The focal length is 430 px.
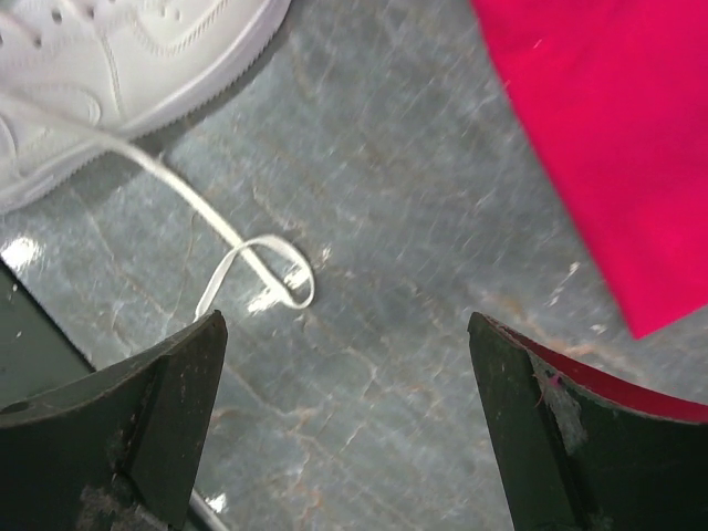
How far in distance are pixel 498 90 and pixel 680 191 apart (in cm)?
12.7

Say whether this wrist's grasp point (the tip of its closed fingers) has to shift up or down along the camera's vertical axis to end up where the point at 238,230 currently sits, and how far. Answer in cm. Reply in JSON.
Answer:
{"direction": "up", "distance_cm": 4.5}

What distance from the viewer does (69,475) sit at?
6.7 centimetres

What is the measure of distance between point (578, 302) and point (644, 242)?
0.06 m

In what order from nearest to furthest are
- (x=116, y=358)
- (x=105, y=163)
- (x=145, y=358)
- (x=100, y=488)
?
(x=100, y=488) → (x=145, y=358) → (x=105, y=163) → (x=116, y=358)

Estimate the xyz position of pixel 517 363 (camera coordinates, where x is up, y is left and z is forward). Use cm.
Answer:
(-2.4, -4.1, 10.7)

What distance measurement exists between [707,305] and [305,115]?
0.30 meters

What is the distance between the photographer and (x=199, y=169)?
28.2cm

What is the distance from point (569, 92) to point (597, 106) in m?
0.02

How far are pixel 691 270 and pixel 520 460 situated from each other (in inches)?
9.55

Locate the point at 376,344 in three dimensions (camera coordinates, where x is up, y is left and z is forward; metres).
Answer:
(-0.055, -0.017, 0.304)

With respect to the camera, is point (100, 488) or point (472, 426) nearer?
point (100, 488)

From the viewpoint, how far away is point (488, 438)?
1.040 feet

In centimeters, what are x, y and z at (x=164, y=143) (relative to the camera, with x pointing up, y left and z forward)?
(8.0, 12.2, 27.9)

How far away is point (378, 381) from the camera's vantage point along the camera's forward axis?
310mm

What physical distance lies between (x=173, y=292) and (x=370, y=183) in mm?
156

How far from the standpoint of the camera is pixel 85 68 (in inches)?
8.20

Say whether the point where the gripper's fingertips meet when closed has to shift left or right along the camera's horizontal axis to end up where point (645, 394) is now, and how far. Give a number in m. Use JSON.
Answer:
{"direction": "right", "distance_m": 0.057}

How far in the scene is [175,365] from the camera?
10.7 centimetres

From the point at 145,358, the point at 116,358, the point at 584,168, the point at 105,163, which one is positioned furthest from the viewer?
the point at 116,358

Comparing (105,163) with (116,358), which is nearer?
(105,163)

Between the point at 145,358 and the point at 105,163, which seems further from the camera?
the point at 105,163

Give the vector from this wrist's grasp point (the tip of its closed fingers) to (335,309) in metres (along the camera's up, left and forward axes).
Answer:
(-0.009, 0.009, 0.151)

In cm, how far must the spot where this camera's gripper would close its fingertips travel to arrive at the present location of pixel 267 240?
15.7

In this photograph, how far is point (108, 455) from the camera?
0.08 meters

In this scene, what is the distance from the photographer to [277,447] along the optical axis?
12.76 inches

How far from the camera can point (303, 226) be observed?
288 millimetres
